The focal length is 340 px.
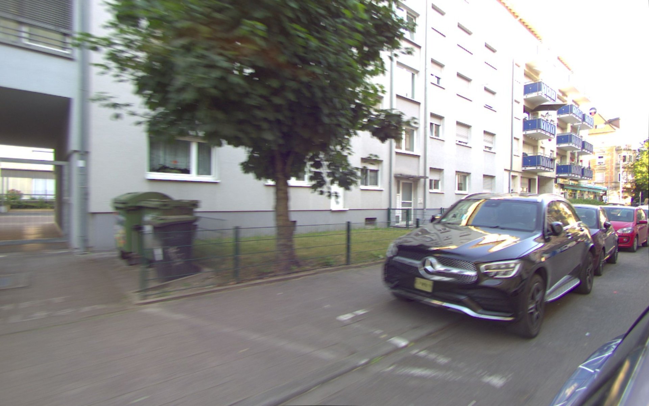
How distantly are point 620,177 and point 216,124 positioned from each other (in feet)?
291

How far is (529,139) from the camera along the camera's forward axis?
1081 inches

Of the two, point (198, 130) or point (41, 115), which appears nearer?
point (198, 130)

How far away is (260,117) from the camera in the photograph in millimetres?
4744

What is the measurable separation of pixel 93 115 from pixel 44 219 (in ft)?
9.37

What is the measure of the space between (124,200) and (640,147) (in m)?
91.1

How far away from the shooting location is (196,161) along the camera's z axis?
10.00m

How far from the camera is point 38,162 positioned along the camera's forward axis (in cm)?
837

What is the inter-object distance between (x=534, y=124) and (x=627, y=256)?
64.7ft

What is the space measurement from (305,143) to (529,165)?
86.1ft

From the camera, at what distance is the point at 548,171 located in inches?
1190

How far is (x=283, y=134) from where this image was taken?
6212 mm

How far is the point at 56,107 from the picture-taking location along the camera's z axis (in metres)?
8.94

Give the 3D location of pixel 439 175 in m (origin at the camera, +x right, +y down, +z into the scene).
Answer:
(6.62, -1.24, 18.63)

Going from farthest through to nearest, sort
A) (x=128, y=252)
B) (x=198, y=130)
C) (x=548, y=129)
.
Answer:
(x=548, y=129) → (x=128, y=252) → (x=198, y=130)

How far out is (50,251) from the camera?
26.5 feet

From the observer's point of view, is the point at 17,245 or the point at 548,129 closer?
the point at 17,245

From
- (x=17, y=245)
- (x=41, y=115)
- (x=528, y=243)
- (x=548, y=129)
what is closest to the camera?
(x=528, y=243)

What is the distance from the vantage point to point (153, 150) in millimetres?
9430

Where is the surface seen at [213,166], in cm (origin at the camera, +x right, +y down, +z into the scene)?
(-328, -96, 1030)

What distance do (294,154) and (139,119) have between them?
2592 mm

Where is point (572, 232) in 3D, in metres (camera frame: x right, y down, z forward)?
(3.80, 0.48, 5.06)

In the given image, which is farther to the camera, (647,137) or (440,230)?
(647,137)
